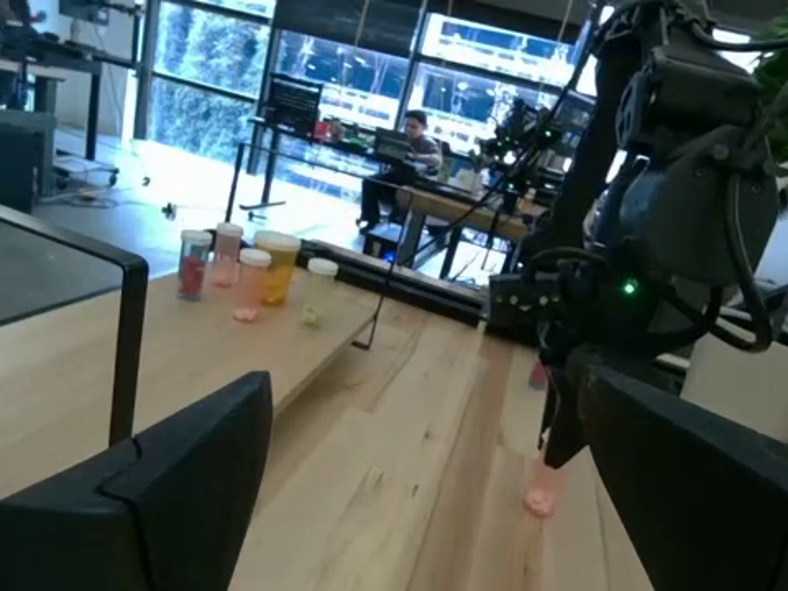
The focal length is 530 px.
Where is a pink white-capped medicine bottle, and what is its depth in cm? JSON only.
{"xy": [256, 260], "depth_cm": 47.5}
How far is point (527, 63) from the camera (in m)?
3.407
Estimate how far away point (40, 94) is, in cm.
326.5
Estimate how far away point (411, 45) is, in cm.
350.8
